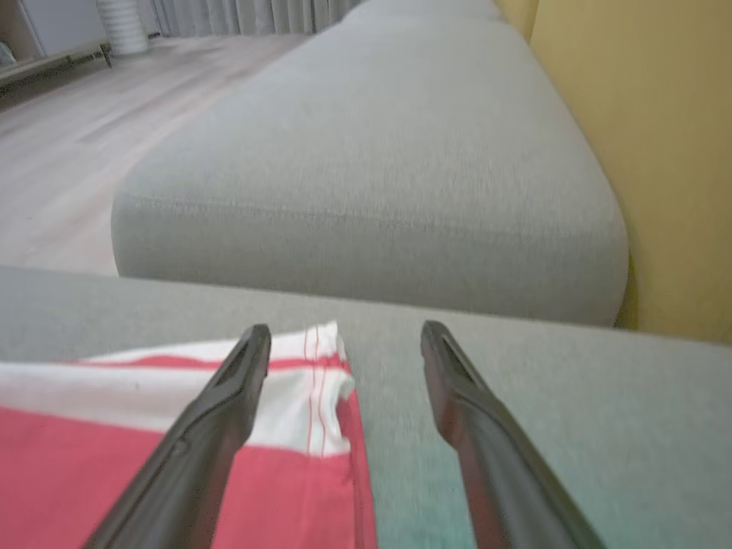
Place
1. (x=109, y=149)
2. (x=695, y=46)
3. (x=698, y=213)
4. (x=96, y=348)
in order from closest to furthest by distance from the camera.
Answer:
(x=96, y=348)
(x=698, y=213)
(x=695, y=46)
(x=109, y=149)

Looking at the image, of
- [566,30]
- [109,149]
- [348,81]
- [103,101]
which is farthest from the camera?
[103,101]

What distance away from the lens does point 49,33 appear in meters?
1.944

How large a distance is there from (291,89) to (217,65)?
2.170 m

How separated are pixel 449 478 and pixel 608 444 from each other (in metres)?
0.068

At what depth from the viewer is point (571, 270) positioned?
0.345m

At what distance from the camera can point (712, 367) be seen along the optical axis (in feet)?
0.646

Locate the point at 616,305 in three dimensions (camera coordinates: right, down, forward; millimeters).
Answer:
(233, 29, 361)

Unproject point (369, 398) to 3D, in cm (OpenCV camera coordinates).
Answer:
(0.1, 5.4, 16.1)

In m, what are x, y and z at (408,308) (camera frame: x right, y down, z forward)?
(0.025, 0.020, 0.225)

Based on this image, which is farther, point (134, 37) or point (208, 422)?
point (134, 37)

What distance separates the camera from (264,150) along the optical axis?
0.410m

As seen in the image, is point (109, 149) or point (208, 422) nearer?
point (208, 422)

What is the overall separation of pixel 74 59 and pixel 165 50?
2.024ft

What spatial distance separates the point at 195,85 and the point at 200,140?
6.177 feet

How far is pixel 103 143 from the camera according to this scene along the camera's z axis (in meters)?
1.404

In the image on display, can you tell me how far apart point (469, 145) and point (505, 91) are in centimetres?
21.4

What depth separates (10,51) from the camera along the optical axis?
1909 mm

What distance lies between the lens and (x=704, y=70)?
13.21 inches

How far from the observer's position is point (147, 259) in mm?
398

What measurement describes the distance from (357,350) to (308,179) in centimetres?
23.6

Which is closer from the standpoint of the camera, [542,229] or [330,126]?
[542,229]

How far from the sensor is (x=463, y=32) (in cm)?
90.0
